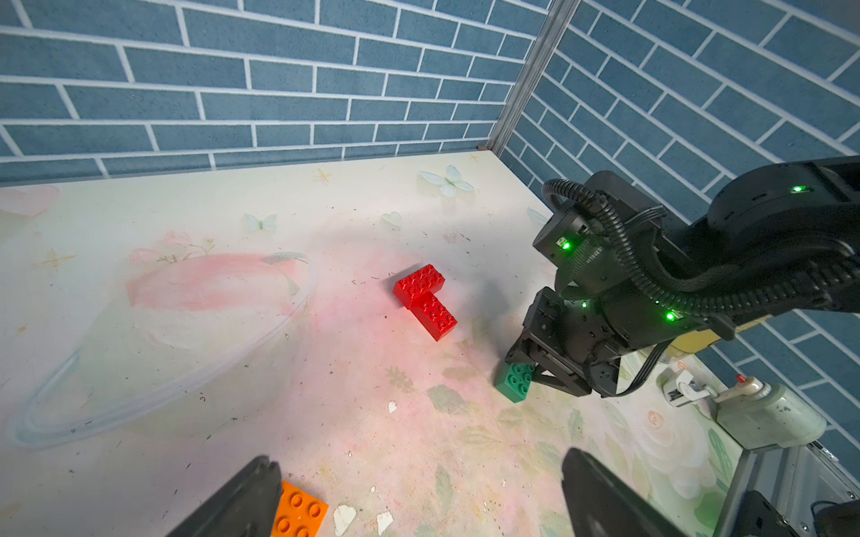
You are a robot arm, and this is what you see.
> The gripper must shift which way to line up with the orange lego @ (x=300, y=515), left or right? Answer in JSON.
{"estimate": "left"}
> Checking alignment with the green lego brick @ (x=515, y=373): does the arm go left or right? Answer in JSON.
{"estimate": "right"}
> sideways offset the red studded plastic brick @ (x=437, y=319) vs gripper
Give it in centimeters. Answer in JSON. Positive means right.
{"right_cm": 2.1}
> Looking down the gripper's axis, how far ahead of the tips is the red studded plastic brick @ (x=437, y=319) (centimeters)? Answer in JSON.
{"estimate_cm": 25.6}
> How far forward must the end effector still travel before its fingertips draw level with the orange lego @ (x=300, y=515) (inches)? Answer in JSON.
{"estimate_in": 2.8}
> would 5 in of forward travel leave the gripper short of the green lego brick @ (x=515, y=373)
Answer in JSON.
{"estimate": true}
